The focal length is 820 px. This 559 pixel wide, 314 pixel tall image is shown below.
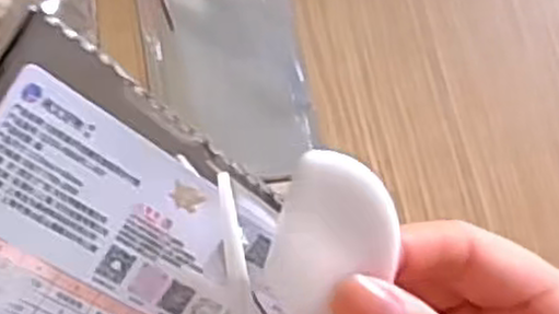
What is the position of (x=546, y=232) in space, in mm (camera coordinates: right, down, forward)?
(120, 35, 401)

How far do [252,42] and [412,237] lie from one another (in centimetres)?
20.0

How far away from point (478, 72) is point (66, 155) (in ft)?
0.951

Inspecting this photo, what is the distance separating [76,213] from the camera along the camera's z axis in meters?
0.181

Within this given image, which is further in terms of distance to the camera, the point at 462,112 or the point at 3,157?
the point at 462,112

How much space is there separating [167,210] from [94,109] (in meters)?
0.031

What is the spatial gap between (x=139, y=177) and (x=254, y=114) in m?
0.212

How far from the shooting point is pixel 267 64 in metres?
0.405

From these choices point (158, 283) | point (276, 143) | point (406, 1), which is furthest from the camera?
point (406, 1)

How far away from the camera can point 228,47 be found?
40.5 cm

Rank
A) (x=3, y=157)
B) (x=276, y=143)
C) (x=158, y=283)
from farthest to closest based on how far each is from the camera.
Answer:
(x=276, y=143) > (x=158, y=283) > (x=3, y=157)

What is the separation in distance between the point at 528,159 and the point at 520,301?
0.612 ft

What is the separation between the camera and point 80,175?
0.179 metres

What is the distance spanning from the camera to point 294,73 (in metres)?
0.405

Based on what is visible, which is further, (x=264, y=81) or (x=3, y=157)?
(x=264, y=81)

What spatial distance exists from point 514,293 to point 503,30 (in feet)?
0.738

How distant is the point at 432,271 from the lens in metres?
0.232

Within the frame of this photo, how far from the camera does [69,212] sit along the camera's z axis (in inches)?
7.08

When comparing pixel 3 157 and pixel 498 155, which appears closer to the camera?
pixel 3 157

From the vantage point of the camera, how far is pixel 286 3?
0.415 meters

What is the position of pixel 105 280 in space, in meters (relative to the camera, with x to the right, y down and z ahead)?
(-0.041, 0.029, 0.190)

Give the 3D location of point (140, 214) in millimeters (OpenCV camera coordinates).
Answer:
(-33, 14, 190)

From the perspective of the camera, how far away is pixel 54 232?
17.9 cm
